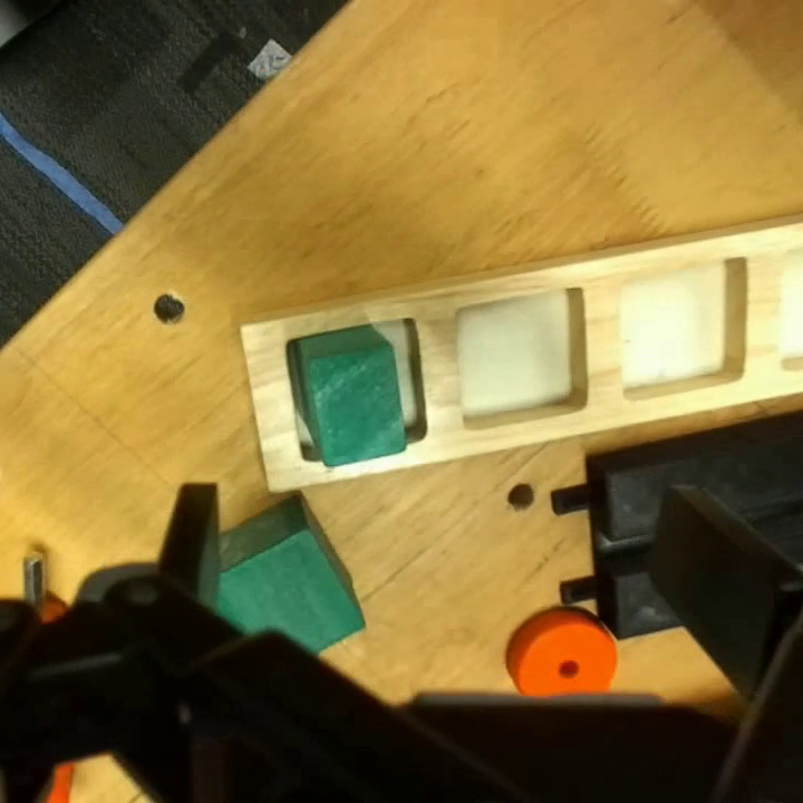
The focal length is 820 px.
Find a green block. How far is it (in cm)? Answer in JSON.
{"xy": [340, 360], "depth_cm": 22.2}
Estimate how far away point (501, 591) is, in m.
0.283
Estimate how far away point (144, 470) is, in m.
0.258
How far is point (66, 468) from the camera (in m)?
0.256
